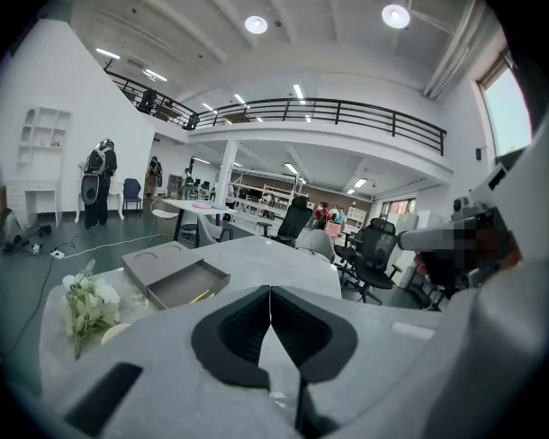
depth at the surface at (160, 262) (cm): 35.5
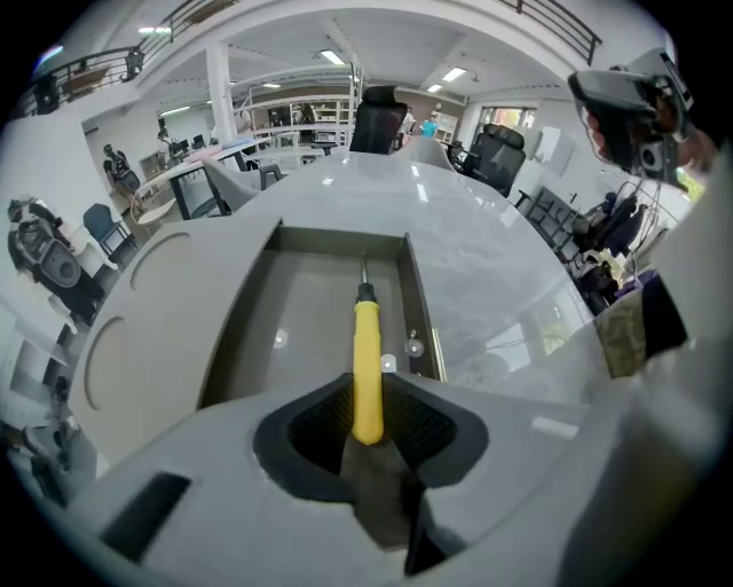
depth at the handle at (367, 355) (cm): 10.6
